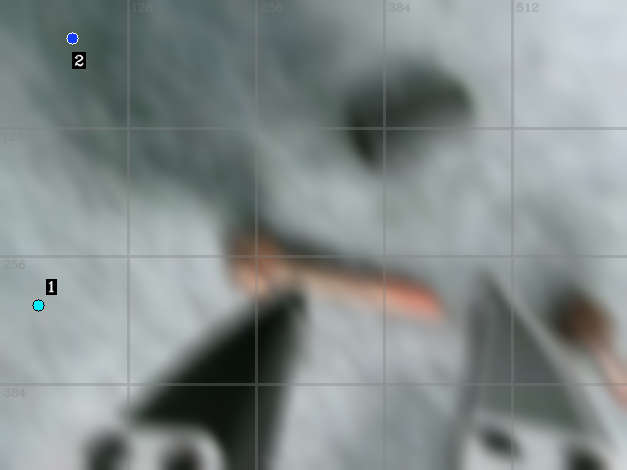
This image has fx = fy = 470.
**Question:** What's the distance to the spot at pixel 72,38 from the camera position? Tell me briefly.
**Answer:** Approximately 0.115 m.

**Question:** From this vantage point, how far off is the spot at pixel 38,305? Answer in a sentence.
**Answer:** The camera is 0.128 m from the spot at pixel 38,305.

